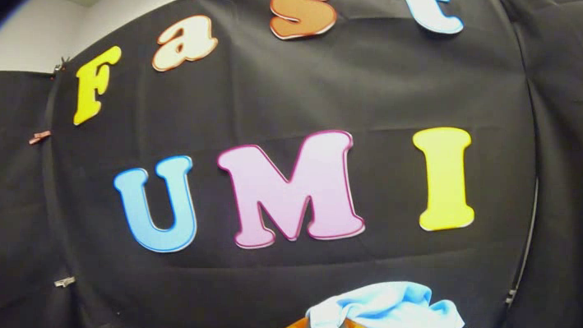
Looking through the camera, point <153, 98> is about 77 centimeters away.
As for point <151, 219> and point <353, 70>, the farther away is point <151, 219>.
Relative to the camera, point <309, 52> sits at a depth of 68 centimeters.
The distance between the lens and point <180, 100> is 75 centimeters.
The Euclidean distance from point <153, 98> to point <180, 100> measures 12 centimeters.
Point <224, 290> appears at a camera distance of 71 centimeters.
The distance between the lens and point <188, 169> is 74 centimeters.
distance from point <224, 290> to point <309, 52> is roughly 82 centimeters
